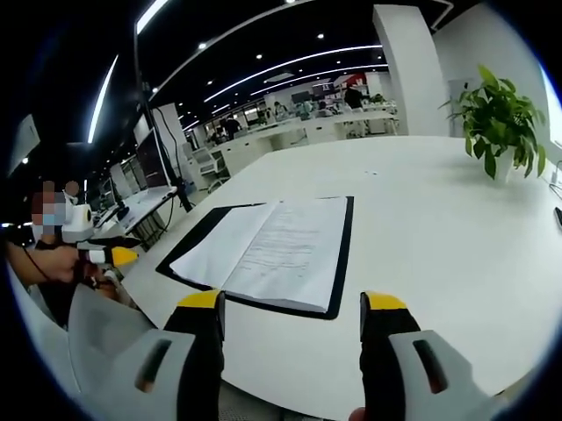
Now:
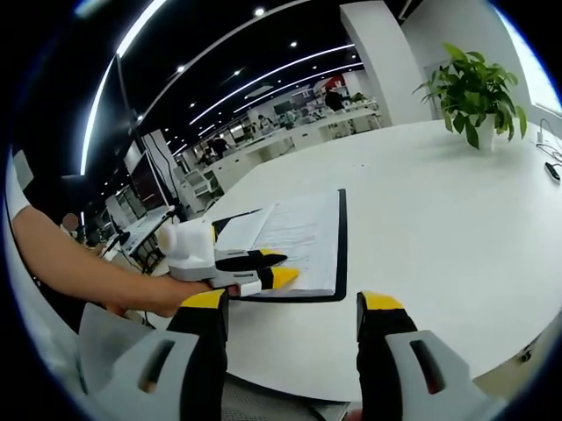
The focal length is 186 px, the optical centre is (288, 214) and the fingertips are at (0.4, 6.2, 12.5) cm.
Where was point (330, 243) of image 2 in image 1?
[330, 255]
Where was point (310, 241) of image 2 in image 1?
[310, 249]
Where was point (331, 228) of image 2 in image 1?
[333, 238]
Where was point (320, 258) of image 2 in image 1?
[317, 270]
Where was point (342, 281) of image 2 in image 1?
[336, 299]
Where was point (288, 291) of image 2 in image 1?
[282, 301]
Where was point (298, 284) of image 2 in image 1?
[292, 294]
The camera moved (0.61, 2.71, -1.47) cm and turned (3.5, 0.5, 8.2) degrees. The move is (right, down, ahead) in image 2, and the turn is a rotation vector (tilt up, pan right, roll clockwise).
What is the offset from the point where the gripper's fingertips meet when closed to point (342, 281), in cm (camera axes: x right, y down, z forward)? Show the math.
Match in image 1: (336, 299)
Lens distortion: too large to triangulate
Estimated depth ≈ 24.1 cm
Right of the camera ≈ 7.5 cm
Down from the camera ≈ 9.5 cm
Offset = (right, down, depth) - fingertips = (7.5, 9.5, 24.1) - (0.4, 6.2, 12.5) = (7.1, 3.3, 11.6) cm
Would closing now pinch that exact spot? no
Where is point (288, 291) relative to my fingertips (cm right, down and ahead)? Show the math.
Match in image 1: (282, 301)
Lens distortion: too large to triangulate
Estimated depth ≈ 25.2 cm
Right of the camera ≈ 0.0 cm
Down from the camera ≈ 11.1 cm
Offset = (right, down, depth) - fingertips = (0.0, 11.1, 25.2) - (0.4, 6.2, 12.5) = (-0.4, 4.9, 12.7) cm
Would closing now pinch that exact spot? no
